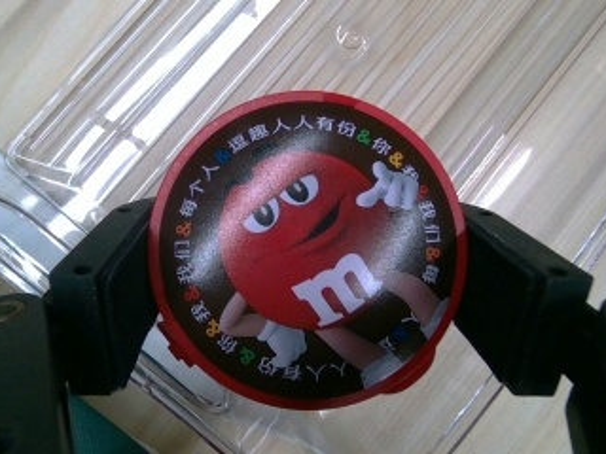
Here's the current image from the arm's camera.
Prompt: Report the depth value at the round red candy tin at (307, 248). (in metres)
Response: 0.082 metres.

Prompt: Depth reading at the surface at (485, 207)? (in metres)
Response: 0.175 metres.

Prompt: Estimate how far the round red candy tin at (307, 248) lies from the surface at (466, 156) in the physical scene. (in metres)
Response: 0.120 metres.

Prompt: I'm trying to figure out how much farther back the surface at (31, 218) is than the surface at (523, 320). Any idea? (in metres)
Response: 0.075 metres.

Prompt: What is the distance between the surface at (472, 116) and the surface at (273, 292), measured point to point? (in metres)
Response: 0.136 metres.

